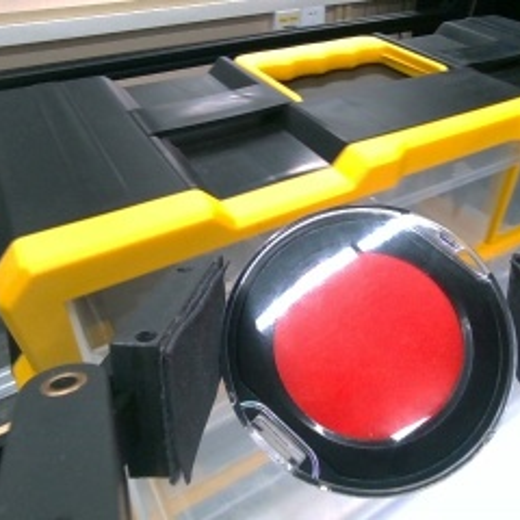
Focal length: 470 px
I'm curious how wide the red disc is.
=> 3.3cm.
The red disc is how far from the camera?
=> 8.1cm.
